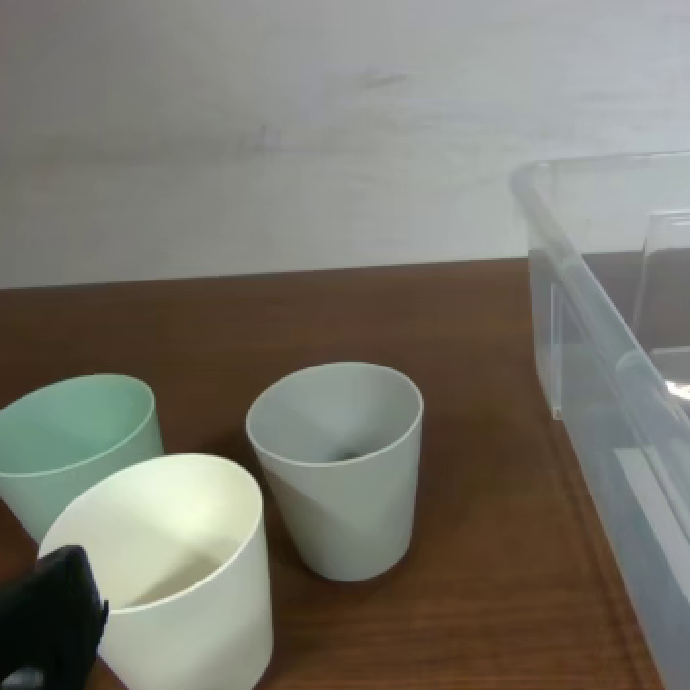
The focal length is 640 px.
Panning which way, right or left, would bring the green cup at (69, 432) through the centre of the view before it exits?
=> left
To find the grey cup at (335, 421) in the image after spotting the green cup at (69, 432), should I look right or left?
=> right
